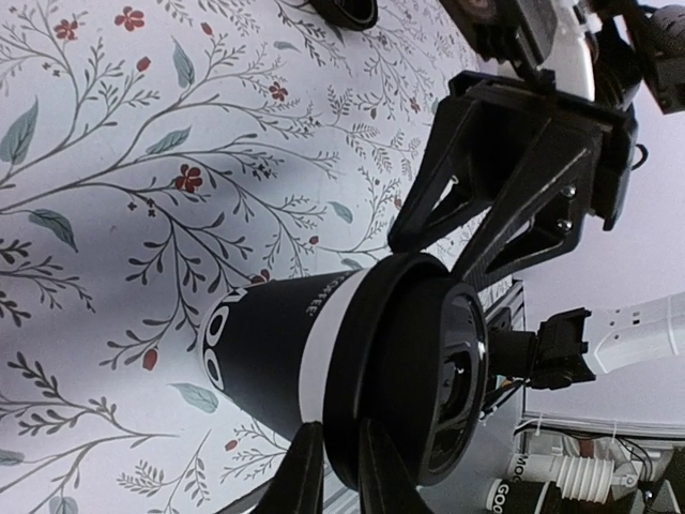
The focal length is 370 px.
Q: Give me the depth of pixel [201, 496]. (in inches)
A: Its depth is about 6.3 inches.
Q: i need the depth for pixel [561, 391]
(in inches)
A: Looks like 22.9 inches.
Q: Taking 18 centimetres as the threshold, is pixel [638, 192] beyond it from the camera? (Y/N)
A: Y.
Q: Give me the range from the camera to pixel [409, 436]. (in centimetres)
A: The depth is 8.6 centimetres.
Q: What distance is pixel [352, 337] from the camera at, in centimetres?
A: I'd estimate 9.3 centimetres.
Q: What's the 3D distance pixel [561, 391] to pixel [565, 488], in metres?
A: Just about 0.193 metres.
